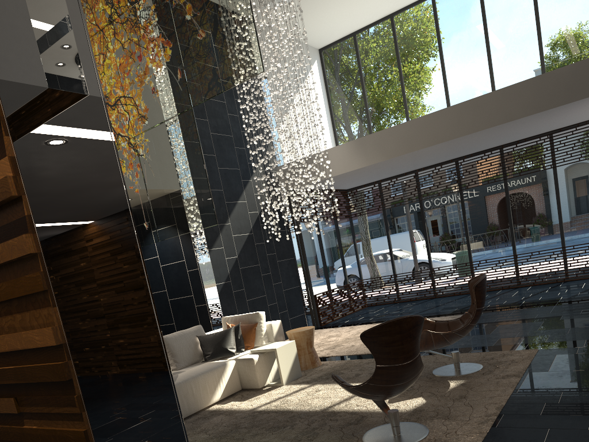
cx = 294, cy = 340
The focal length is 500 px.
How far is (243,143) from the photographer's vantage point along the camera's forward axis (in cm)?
876

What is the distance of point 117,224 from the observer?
1431mm

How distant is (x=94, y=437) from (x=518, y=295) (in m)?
9.10

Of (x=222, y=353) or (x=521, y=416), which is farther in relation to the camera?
(x=222, y=353)

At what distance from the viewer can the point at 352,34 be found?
10679 mm

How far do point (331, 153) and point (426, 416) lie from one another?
6.60 meters

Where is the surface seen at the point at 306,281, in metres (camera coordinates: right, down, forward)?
(0.24, -1.20, 10.07)

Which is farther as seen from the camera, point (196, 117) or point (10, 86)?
point (196, 117)

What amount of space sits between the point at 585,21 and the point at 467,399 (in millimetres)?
8178

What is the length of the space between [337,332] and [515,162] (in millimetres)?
4796

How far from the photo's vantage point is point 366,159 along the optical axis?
8807mm

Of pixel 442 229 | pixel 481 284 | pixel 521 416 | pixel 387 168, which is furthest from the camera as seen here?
pixel 442 229

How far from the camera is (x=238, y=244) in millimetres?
8455

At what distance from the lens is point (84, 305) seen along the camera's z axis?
133 cm

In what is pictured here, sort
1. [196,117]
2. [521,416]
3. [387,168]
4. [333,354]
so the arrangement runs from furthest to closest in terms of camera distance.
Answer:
[387,168] > [196,117] > [333,354] > [521,416]

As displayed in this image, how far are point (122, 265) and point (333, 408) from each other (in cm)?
341

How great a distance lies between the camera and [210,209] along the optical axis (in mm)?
2497

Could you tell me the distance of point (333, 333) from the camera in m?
8.99

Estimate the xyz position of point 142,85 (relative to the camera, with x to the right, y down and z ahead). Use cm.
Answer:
(-78, -131, 255)

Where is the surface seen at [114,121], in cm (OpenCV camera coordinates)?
(-99, -120, 273)

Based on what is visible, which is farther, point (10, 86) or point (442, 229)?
point (442, 229)

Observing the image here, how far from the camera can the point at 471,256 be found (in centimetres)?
1045

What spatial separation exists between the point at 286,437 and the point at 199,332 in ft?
8.74
